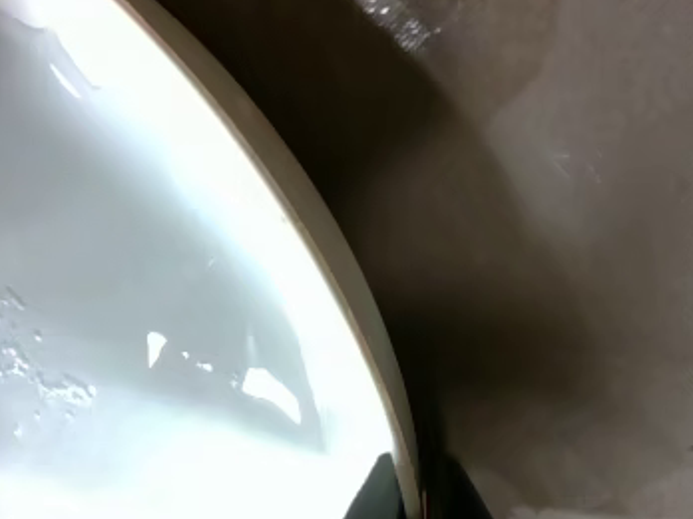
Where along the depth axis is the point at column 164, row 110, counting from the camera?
9.7 cm

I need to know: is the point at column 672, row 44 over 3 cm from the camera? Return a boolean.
True

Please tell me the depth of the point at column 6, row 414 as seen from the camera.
14.4 cm

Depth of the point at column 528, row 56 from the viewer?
7.3 cm

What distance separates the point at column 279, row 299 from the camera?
10.1 cm

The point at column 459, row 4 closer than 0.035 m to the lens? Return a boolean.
False

